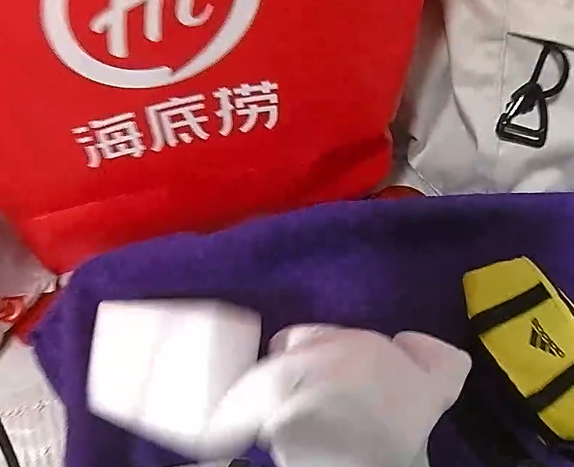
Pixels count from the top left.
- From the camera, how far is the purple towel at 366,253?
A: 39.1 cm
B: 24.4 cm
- B
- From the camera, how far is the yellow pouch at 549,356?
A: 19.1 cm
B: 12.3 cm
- A
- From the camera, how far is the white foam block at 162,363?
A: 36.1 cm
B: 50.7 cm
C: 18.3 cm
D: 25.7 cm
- C
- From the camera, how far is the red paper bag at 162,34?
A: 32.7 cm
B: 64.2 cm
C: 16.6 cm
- C
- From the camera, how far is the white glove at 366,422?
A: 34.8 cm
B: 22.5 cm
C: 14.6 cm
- C
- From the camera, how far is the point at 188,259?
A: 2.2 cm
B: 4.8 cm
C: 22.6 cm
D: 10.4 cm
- C
